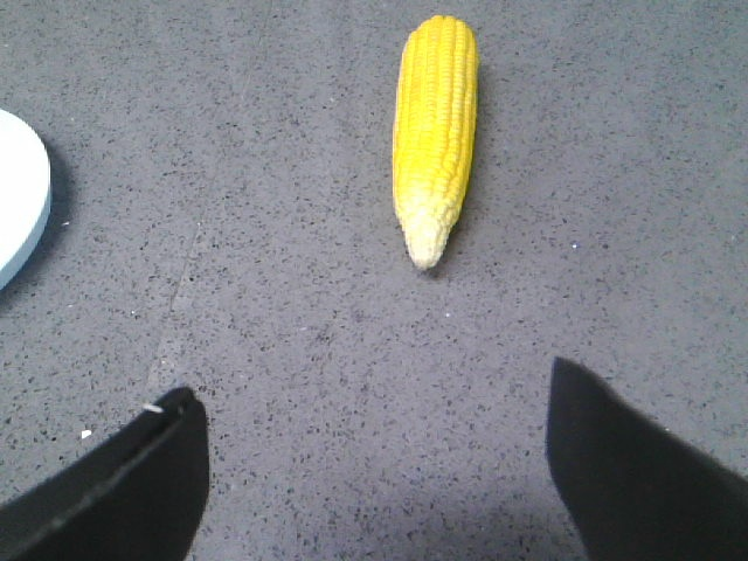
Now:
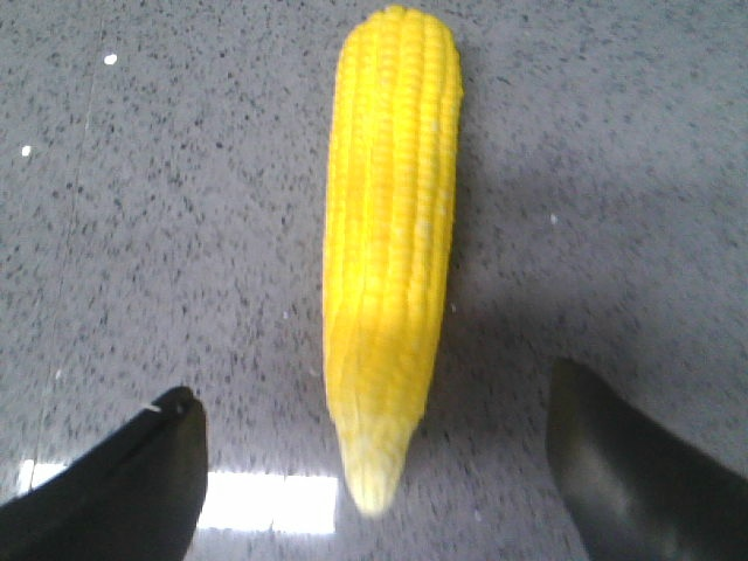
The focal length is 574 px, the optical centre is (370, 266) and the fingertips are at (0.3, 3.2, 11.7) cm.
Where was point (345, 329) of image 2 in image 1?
[409, 152]
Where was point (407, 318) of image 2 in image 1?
[448, 144]
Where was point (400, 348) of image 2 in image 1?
[445, 158]
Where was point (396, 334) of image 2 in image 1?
[442, 151]
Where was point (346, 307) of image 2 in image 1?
[410, 142]
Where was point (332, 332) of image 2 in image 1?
[400, 159]
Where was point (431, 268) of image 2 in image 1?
[463, 125]
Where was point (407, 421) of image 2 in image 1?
[450, 203]
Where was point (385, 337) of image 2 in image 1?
[435, 151]
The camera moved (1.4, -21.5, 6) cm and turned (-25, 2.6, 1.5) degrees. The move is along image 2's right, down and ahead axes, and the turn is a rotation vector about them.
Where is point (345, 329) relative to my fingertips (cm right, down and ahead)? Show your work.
Same point in image 1: (409, 152)
Lens distortion: small
Without the rotation = (409, 152) rotated by (25, -2.6, -1.5) degrees = (381, -155)
Disparity in y = -155 - 329 = -484 px
Pixels from centre = -155 - 266 = -421 px
Depth = (focal length * move down - pixels from centre * move ahead) / disparity = (574 * (-21.5) - (-421) * 6) / (-484) = (-12341 - (-2526)) / (-484) = -9815 / (-484) = 20.3 cm
Right of the camera = (x - centre x) * depth / focal length = (345 - 370) * 20.3 / 574 = -0.9 cm
Down from the camera = (y - centre y) * depth / focal length = (329 - 266) * 20.3 / 574 = 2.2 cm
Offset = (right, down, depth) - fingertips = (-0.9, 2.2, 20.3) - (0.3, 3.2, 11.7) = (-1.2, -1.0, 8.6) cm
Is that point where the fingertips would close? no
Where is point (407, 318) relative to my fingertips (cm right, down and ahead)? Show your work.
Same point in image 1: (448, 144)
Lens distortion: small
Without the rotation = (448, 144) rotated by (25, -2.6, -1.5) degrees = (428, -167)
Disparity in y = -167 - 318 = -485 px
Pixels from centre = -167 - 266 = -433 px
Depth = (focal length * move down - pixels from centre * move ahead) / disparity = (574 * (-21.5) - (-433) * 6) / (-485) = (-12341 - (-2598)) / (-485) = -9743 / (-485) = 20.1 cm
Right of the camera = (x - centre x) * depth / focal length = (407 - 370) * 20.1 / 574 = 1.3 cm
Down from the camera = (y - centre y) * depth / focal length = (318 - 266) * 20.1 / 574 = 1.8 cm
Offset = (right, down, depth) - fingertips = (1.3, 1.8, 20.1) - (0.3, 3.2, 11.7) = (1.0, -1.4, 8.4) cm
Is that point where the fingertips would close? no
